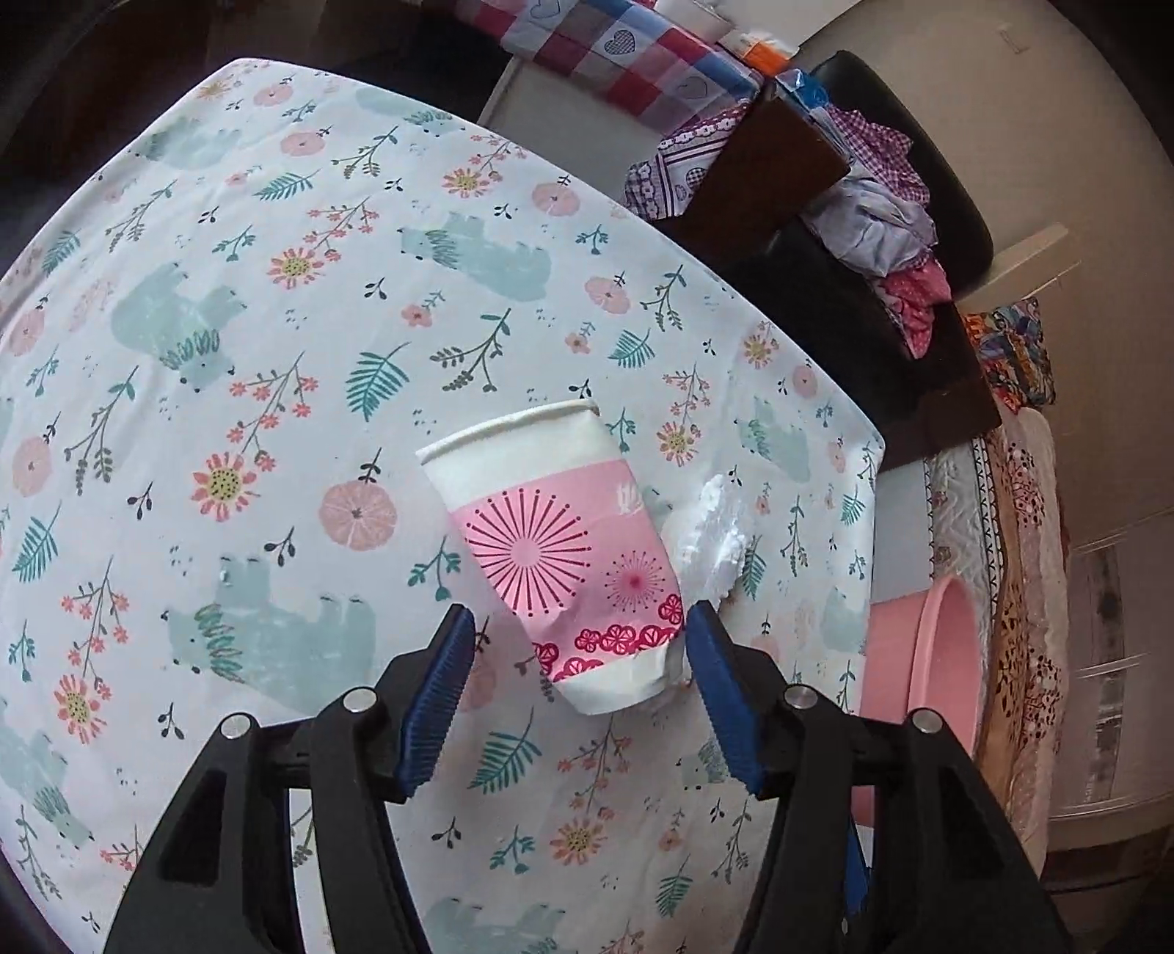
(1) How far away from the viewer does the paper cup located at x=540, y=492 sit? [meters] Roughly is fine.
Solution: It's roughly 0.11 m from the lens.
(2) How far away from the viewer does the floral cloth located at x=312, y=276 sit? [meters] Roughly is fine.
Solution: It's roughly 0.13 m from the lens.
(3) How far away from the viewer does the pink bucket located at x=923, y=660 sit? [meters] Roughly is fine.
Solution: It's roughly 0.21 m from the lens.
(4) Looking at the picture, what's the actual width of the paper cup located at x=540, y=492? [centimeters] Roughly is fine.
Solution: Close to 5 cm.
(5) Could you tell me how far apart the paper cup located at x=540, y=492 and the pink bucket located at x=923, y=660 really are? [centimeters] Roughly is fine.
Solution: ~27 cm
